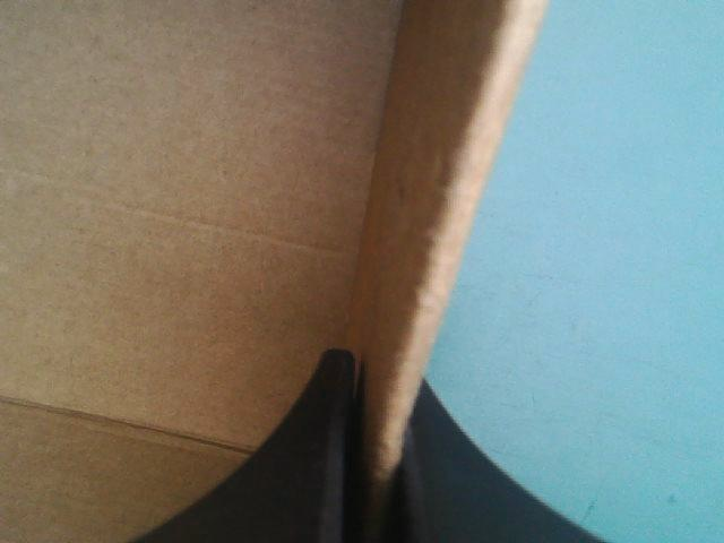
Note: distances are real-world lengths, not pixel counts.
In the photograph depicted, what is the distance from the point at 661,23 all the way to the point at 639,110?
4.2cm

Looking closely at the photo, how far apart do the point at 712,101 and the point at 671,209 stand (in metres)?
0.054

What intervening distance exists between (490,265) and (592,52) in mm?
109

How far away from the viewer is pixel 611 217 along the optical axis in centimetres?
26.0

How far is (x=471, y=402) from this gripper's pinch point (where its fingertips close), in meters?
0.150

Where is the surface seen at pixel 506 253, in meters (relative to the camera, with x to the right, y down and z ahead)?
(0.068, 0.004, 0.260)

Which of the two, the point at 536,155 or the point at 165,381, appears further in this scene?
the point at 536,155

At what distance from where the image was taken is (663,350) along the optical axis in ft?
0.847

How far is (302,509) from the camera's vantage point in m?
0.065

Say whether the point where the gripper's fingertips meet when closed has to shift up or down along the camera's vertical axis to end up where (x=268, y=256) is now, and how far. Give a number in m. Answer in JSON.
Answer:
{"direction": "up", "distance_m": 0.028}

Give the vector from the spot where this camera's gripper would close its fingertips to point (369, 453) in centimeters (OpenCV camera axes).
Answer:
(0.0, 0.2, -3.1)

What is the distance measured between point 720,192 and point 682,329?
0.065 m

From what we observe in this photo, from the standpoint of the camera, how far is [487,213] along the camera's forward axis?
10.25 inches

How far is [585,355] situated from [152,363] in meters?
0.187

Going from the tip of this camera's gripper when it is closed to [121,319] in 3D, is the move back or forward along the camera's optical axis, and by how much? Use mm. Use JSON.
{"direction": "forward", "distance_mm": 67}

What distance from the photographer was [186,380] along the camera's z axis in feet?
0.622

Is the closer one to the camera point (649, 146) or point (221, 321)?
point (221, 321)

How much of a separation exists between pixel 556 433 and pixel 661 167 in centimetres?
13.2

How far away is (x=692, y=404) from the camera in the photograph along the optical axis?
25.8 cm

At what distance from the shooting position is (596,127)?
261mm

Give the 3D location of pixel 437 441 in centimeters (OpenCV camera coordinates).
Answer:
(1.2, 3.0, 8.4)

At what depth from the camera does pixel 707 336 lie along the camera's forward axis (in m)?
0.258

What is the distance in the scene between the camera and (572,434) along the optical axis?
258 mm

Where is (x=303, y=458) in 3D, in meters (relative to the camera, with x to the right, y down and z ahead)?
(-0.008, 0.030, 0.078)
